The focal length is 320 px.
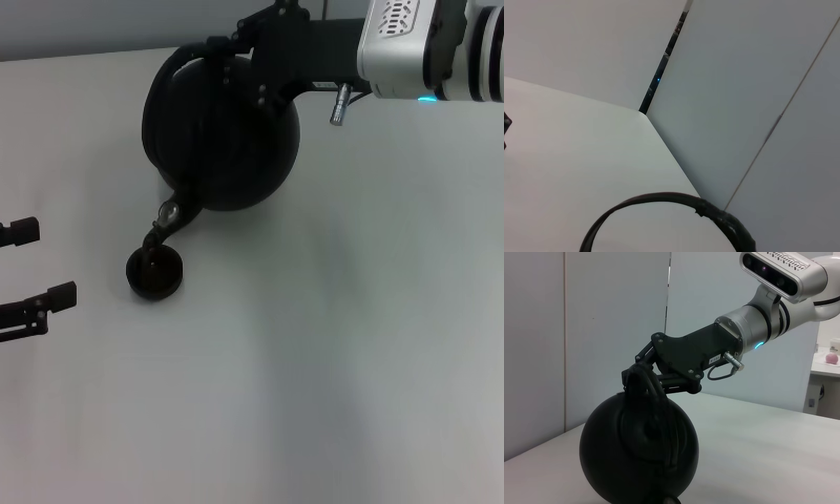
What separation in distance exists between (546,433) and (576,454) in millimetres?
80

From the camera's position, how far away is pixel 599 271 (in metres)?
0.616

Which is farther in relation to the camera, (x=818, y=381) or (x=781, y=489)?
(x=818, y=381)

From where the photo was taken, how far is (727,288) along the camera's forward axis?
0.840 m

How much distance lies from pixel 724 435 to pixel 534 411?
14.01 inches

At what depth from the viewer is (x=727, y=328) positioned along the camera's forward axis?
1.252 feet

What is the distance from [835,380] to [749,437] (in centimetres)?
132.9

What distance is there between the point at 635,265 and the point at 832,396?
4.833 ft

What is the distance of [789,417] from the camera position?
0.770 m

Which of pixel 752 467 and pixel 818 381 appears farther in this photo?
pixel 818 381

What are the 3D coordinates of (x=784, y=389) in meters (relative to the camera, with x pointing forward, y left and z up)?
(0.835, -0.300, -0.027)

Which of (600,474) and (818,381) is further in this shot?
(818,381)

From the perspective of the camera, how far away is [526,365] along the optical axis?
1.649 ft

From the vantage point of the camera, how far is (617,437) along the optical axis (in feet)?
0.973

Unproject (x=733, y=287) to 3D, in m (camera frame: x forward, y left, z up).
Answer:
(0.833, -0.169, 0.238)

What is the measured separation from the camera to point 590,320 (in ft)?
2.020

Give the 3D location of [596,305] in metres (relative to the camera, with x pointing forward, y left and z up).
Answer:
(0.627, 0.139, 0.146)

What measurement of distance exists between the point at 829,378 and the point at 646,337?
1310mm

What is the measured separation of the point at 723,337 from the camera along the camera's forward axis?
0.380 metres

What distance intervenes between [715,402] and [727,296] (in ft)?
0.919

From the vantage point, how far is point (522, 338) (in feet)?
1.594

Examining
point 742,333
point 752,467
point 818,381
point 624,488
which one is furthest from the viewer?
point 818,381

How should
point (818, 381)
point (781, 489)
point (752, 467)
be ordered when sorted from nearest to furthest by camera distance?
point (781, 489)
point (752, 467)
point (818, 381)
